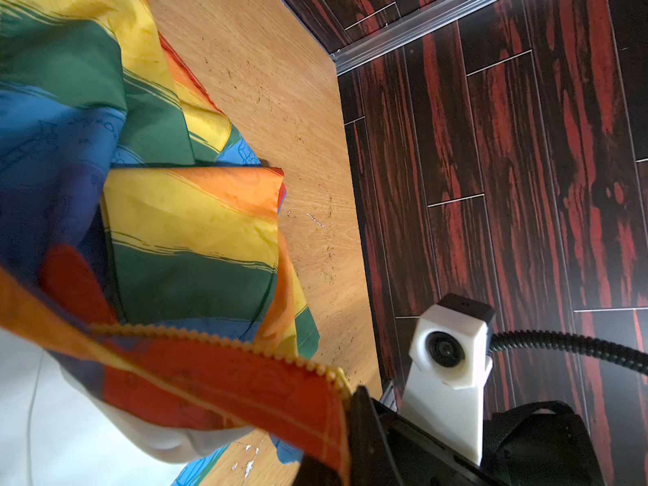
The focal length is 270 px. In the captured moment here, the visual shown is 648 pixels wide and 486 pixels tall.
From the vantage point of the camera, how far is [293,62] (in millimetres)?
464

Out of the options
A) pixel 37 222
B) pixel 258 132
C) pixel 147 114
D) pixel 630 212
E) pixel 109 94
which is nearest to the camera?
pixel 37 222

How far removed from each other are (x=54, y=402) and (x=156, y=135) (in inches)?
6.83

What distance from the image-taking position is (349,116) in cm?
66.8

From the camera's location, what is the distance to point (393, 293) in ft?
2.053

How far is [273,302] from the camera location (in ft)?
0.964

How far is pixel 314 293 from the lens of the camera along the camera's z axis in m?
0.420

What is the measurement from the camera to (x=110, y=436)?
7.41 inches

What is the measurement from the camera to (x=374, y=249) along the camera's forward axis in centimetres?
64.4

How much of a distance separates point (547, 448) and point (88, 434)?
29.7 cm

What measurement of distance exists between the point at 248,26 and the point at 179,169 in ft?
0.845

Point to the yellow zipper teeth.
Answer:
(212, 336)

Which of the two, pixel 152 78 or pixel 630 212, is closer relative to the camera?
pixel 152 78

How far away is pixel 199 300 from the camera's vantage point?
219 millimetres

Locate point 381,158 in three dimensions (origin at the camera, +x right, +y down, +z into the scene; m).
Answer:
(0.137, -0.183, 0.629)

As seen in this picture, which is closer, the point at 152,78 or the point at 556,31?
the point at 152,78

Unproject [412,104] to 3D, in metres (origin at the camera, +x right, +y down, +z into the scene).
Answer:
(0.199, -0.285, 0.591)

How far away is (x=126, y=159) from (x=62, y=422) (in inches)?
6.24
